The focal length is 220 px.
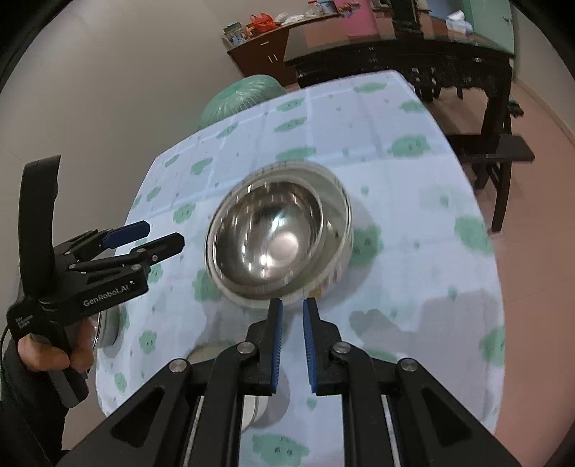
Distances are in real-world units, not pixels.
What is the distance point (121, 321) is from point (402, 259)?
0.528 meters

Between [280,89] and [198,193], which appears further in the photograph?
[280,89]

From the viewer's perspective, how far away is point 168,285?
33.0 centimetres

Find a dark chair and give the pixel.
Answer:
[500, 158]

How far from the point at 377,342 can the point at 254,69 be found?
108.78 inches

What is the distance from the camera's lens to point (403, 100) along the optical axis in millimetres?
292

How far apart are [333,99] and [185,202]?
0.361 metres

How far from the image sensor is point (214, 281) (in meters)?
0.208

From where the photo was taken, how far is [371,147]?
0.275 m

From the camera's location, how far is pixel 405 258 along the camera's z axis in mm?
203

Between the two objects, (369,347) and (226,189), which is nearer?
(369,347)

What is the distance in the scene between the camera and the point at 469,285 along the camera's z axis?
0.162 meters

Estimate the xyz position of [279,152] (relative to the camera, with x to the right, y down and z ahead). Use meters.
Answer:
(-0.018, -0.158, 0.348)

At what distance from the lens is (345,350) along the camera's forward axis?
0.076 meters

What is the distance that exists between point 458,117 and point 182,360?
1.911 metres

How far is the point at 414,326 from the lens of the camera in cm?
17.4

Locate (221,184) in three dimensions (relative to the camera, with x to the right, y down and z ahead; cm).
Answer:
(-12.3, -11.2, 37.5)

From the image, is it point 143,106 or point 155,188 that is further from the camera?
point 143,106
